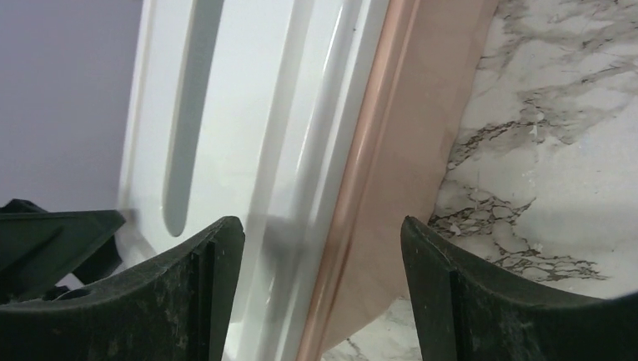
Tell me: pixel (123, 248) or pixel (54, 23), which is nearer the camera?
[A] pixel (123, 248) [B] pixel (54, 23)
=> A
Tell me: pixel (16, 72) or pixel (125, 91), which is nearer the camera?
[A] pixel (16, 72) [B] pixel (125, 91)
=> A
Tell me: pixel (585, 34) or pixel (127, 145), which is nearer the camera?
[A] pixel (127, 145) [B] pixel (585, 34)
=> B
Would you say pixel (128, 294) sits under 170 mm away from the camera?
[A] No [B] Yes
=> B
